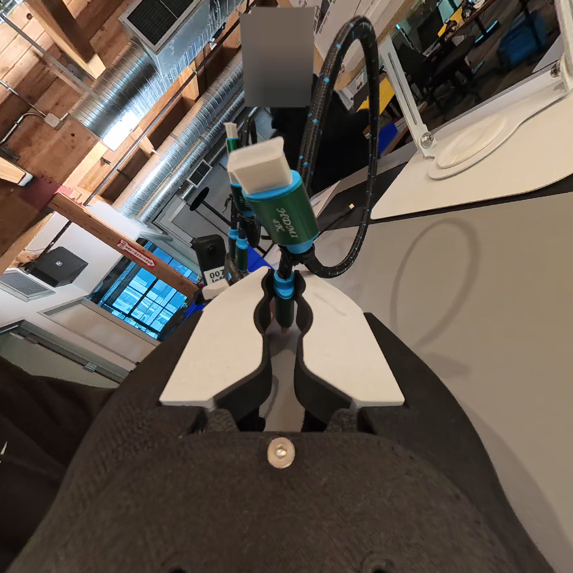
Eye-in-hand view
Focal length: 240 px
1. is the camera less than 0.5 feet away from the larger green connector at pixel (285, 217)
Yes
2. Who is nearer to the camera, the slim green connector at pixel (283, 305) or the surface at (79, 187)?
slim green connector at pixel (283, 305)
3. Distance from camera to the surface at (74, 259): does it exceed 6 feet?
Yes
